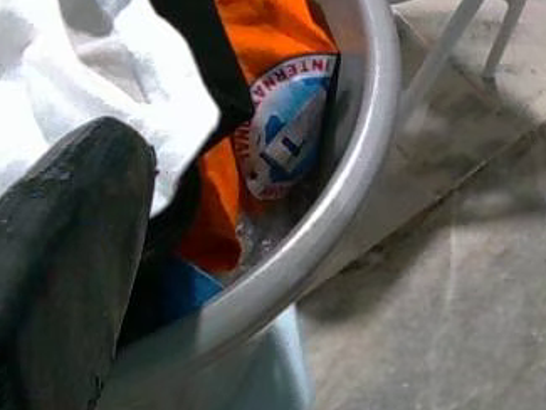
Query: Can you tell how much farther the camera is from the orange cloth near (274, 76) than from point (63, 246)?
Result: 23.4 cm
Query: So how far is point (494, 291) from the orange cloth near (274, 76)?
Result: 62.2 cm
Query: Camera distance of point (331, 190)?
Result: 22.9 cm
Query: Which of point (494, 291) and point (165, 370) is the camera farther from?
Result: Point (494, 291)
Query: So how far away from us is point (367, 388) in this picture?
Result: 77.4 cm
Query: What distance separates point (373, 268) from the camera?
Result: 83.9 cm
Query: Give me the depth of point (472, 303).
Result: 82.9 cm
